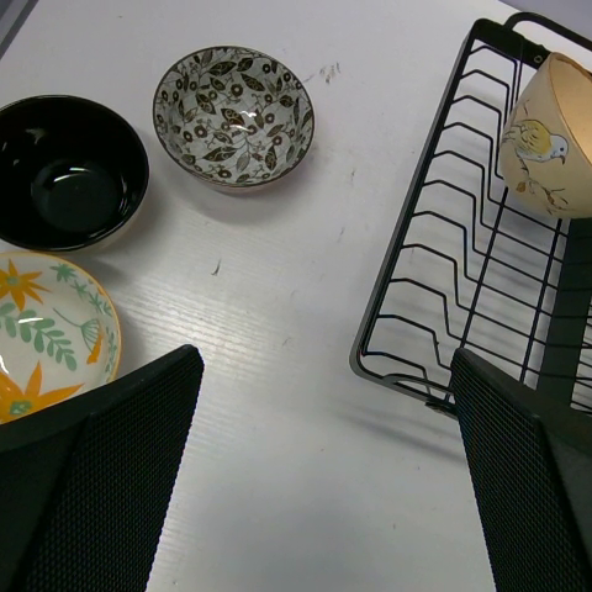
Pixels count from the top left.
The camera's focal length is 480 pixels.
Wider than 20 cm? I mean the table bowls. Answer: No
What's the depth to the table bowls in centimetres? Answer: Around 40.3 cm
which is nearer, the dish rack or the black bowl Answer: The black bowl
